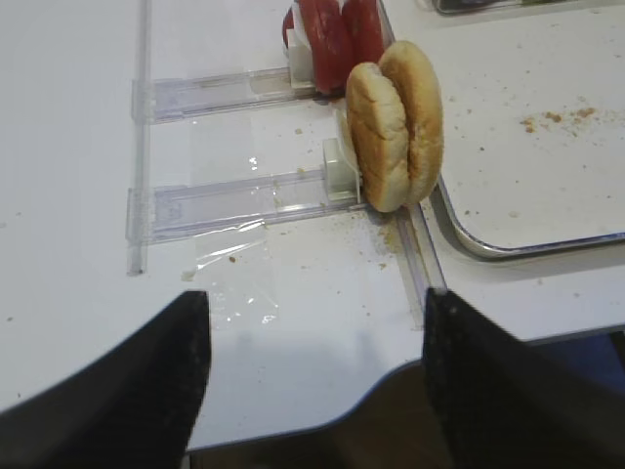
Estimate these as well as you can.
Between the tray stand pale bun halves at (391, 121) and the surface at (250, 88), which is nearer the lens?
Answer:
The tray stand pale bun halves at (391, 121) is nearer.
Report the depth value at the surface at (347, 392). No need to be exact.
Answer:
The surface at (347, 392) sits about 26 cm away.
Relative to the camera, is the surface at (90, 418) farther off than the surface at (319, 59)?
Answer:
nope
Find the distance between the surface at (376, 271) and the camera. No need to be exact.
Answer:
Close to 29 cm.
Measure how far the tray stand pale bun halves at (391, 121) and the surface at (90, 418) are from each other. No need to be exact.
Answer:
Approximately 20 cm.
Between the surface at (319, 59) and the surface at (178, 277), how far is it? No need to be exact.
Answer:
Roughly 17 cm.
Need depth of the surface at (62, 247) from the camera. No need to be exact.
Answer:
Close to 31 cm.
